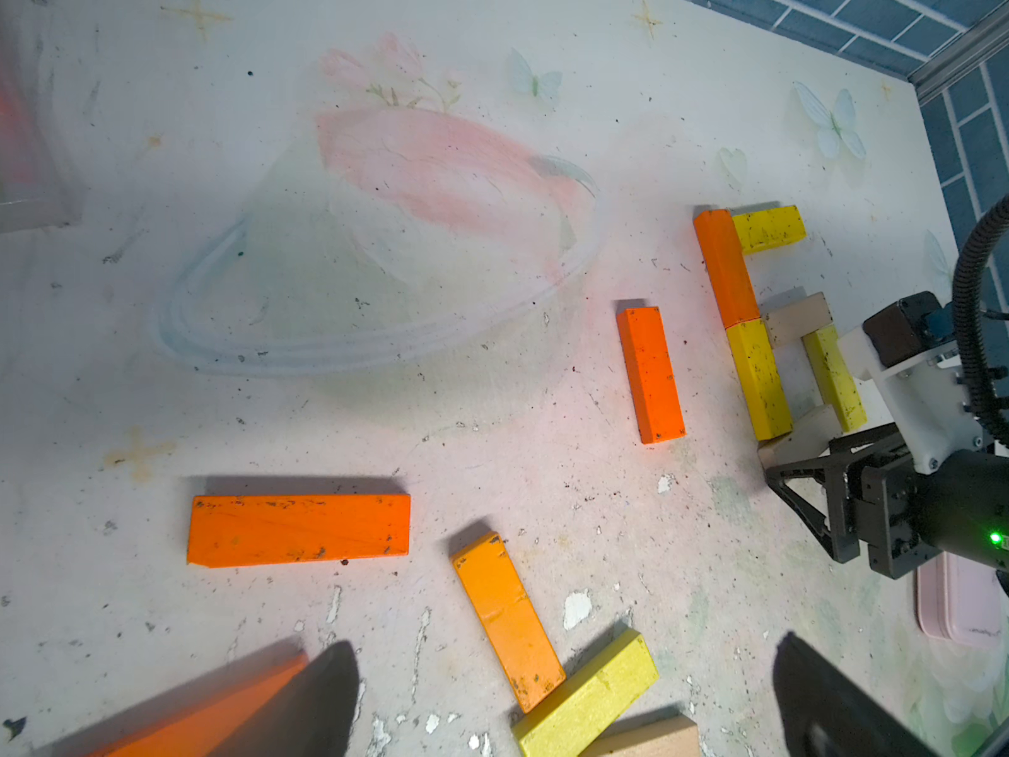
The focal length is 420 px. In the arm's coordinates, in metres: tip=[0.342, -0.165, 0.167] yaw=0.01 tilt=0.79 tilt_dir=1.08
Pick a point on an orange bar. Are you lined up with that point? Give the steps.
Orange bar: pixel (727, 269)
Where the gripper would land, going straight down: (442, 558)
Gap right in the picture ~ 0.205 m
Gap up in the picture ~ 0.195 m
Picture right, in the arm's axes = (cos(yaw), sin(yaw)) = (cos(0.01), sin(0.01)) = (1.000, 0.010)
Picture up, in the arm's axes = (-sin(yaw), cos(yaw)) = (-0.010, 1.000)
Move = gap right * picture right + gap up * picture up = 0.205 * (1.000, 0.010) + 0.195 * (-0.010, 1.000) = (0.203, 0.197) m
New position = tip + move = (0.342, -0.165) + (0.203, 0.197) = (0.545, 0.032) m
Distance to move = sqrt(0.203**2 + 0.197**2) = 0.283 m
Lined up (within 0.02 m)? 0.283 >= 0.02, so no
